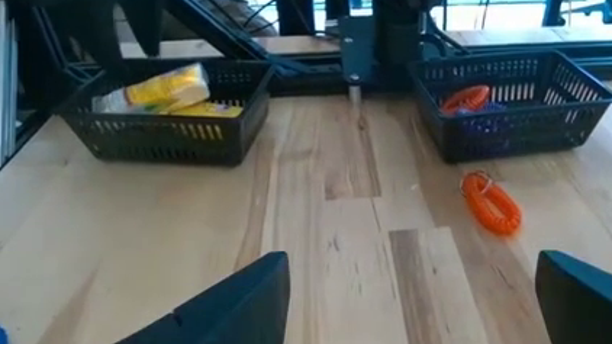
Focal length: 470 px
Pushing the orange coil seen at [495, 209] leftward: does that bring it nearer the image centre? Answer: yes
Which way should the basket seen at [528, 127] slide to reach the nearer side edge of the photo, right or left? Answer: right
